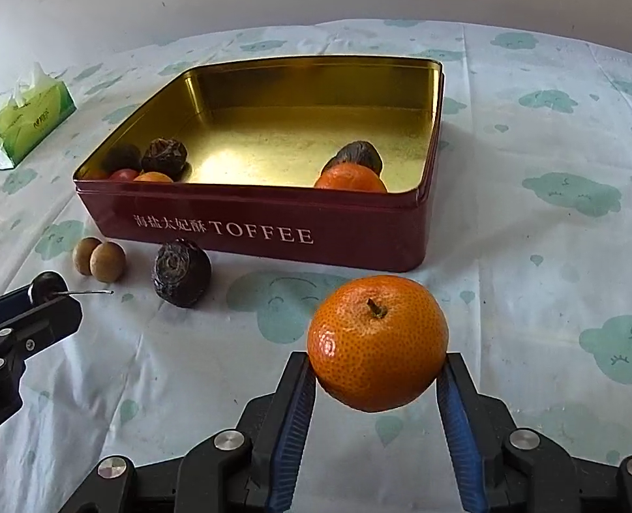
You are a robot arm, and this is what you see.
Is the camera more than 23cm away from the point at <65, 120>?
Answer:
Yes.
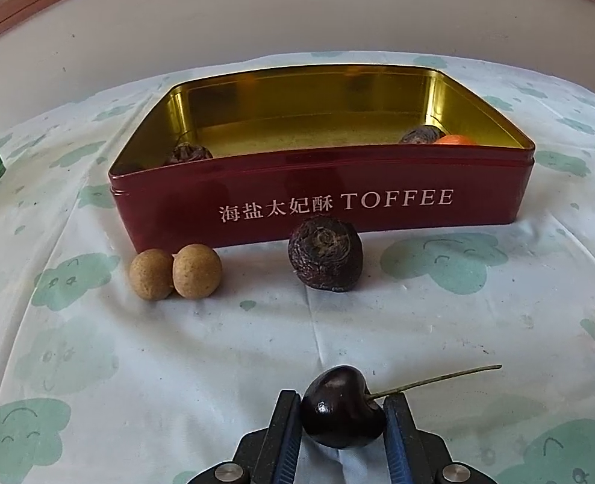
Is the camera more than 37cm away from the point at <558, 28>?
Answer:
Yes.
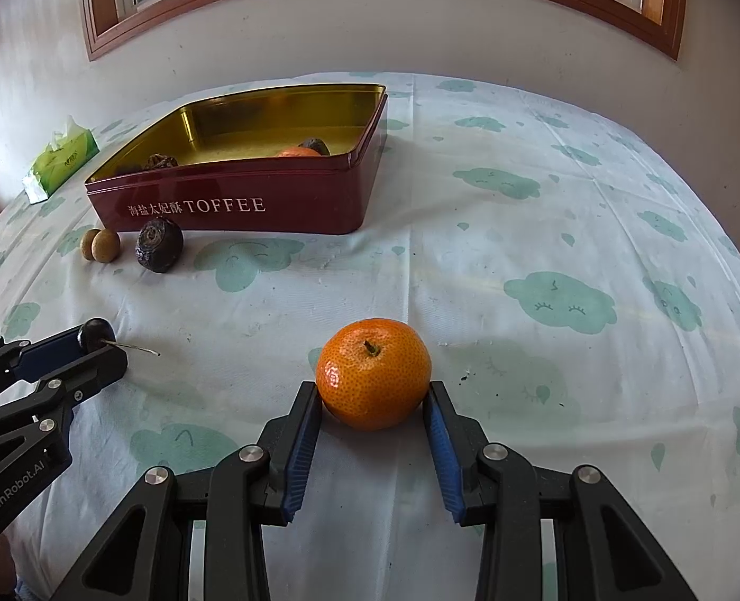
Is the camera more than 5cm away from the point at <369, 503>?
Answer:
Yes.
